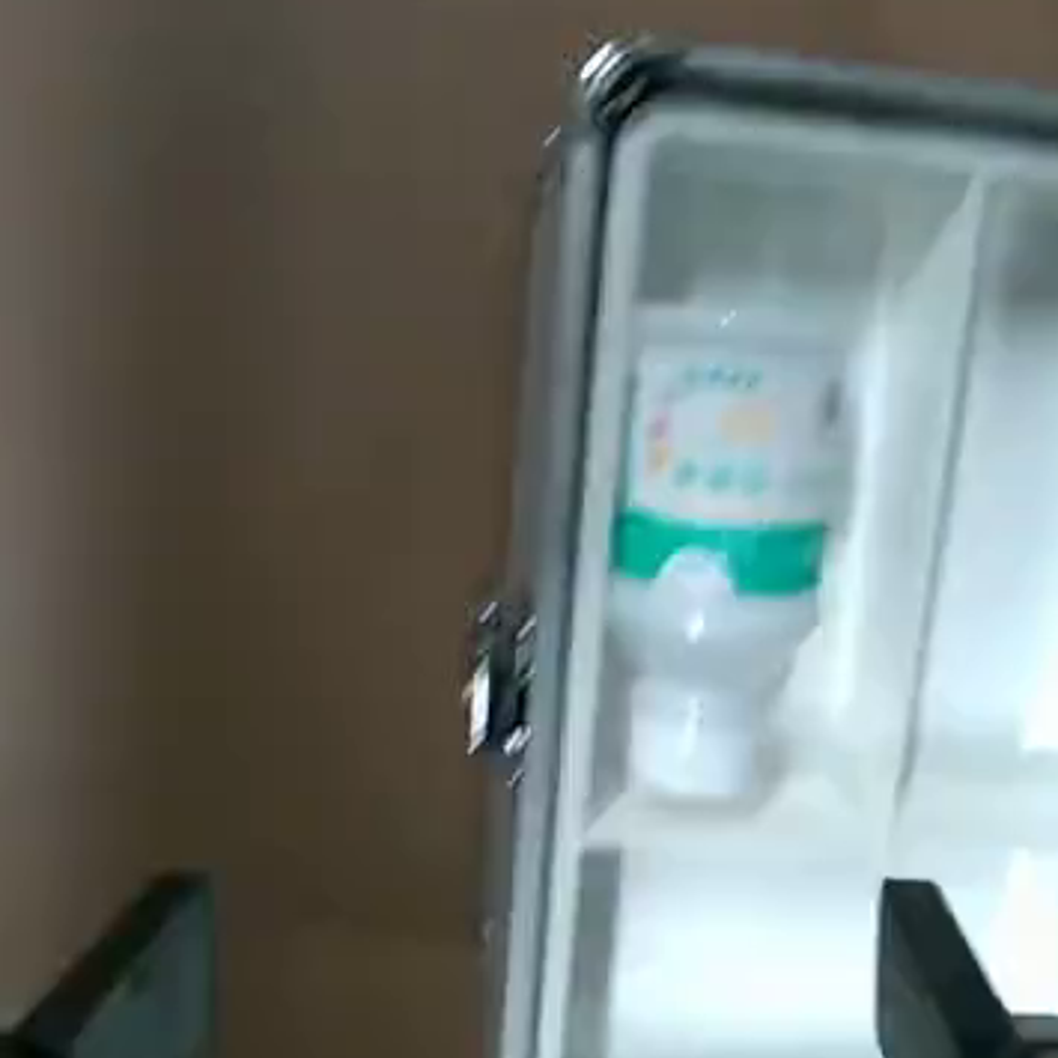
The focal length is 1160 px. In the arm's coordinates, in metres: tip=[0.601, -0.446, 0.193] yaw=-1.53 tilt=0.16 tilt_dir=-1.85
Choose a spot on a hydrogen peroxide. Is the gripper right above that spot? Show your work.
Hydrogen peroxide: pixel (719, 540)
Spot straight below the gripper: (522, 722)
Error right in the picture ≈ 0.038 m
Error up in the picture ≈ 0.035 m
Picture right, in the arm's axes = (cos(yaw), sin(yaw)) = (cos(-1.53), sin(-1.53)) = (0.041, -0.999)
Picture up, in the arm's axes = (-sin(yaw), cos(yaw)) = (0.999, 0.041)
Move = error right * picture right + error up * picture up = 0.038 * (0.041, -0.999) + 0.035 * (0.999, 0.041) = (0.037, -0.037) m
New position = tip + move = (0.601, -0.446) + (0.037, -0.037) = (0.638, -0.483) m
Distance to move = sqrt(0.037^2 + (-0.037)^2) = 0.052 m
Lined up (within 0.02 m)? 0.052 >= 0.02, so no
